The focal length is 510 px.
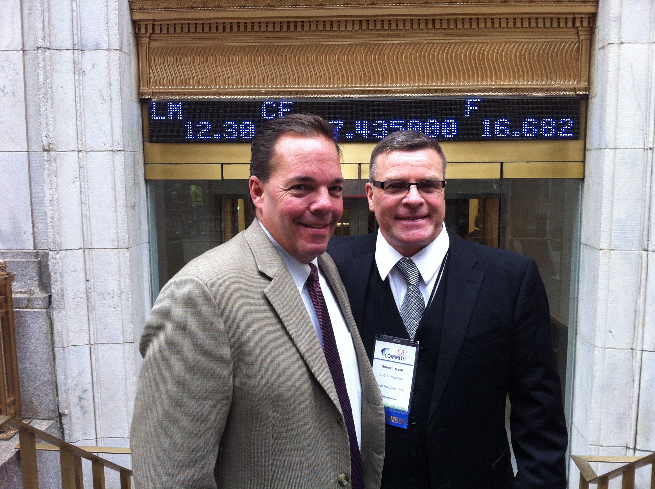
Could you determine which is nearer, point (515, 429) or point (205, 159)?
point (515, 429)

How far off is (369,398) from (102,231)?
363 cm

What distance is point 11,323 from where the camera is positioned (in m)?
4.53

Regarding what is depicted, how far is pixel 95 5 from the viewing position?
4.57 metres

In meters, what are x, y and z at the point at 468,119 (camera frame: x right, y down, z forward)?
(1.34, -1.19, 4.82)

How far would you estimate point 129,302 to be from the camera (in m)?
4.83

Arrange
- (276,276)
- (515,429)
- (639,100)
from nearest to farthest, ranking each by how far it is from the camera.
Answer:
(276,276)
(515,429)
(639,100)

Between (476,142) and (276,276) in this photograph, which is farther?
(476,142)

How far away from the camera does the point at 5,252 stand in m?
4.76

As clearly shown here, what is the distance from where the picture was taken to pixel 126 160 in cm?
474

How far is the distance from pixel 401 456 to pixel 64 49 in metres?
4.48

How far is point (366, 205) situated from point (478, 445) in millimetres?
3077

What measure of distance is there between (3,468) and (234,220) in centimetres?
283

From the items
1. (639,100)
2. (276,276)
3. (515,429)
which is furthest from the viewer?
(639,100)

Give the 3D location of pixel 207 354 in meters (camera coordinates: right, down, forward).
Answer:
(-0.35, 0.32, 1.47)

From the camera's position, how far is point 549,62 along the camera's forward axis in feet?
15.5

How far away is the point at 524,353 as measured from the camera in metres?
2.31

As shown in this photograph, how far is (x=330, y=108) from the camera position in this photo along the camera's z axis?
16.1 ft

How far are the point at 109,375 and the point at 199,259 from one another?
3.81m

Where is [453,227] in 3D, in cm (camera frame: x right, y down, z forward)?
(125, -17, 502)

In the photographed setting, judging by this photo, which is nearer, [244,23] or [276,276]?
[276,276]

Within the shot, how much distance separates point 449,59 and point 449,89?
0.93ft

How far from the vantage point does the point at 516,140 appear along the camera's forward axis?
191 inches
